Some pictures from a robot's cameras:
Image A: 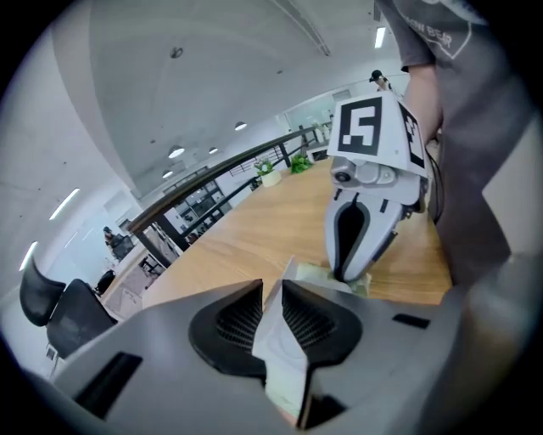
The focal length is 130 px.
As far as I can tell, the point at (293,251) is 285 mm from the camera.
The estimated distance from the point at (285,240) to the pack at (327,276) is 188 mm.
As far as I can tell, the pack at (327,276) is 142 mm from the camera.
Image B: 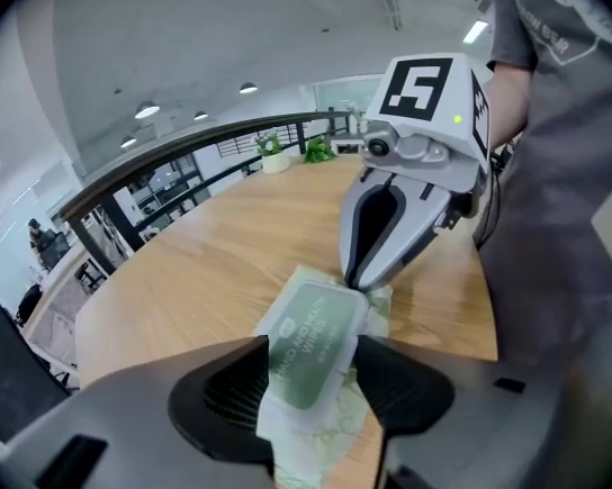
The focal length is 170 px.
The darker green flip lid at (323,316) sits 114 mm from the camera.
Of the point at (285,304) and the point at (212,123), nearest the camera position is the point at (285,304).
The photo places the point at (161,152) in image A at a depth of 3653 mm.
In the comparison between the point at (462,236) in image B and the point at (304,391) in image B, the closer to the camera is the point at (304,391) in image B.
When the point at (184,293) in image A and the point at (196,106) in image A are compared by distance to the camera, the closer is the point at (184,293) in image A.
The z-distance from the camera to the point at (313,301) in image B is 126 mm.
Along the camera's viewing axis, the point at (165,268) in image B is 310 mm out.
